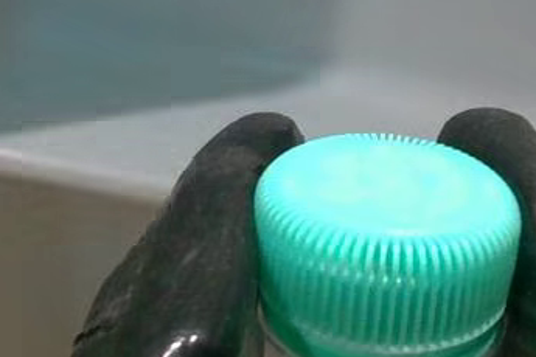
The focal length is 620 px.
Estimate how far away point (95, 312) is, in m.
0.06
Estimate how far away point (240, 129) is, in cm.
8.7
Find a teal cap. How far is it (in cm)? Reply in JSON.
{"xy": [387, 253], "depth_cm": 6.1}
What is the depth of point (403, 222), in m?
0.06
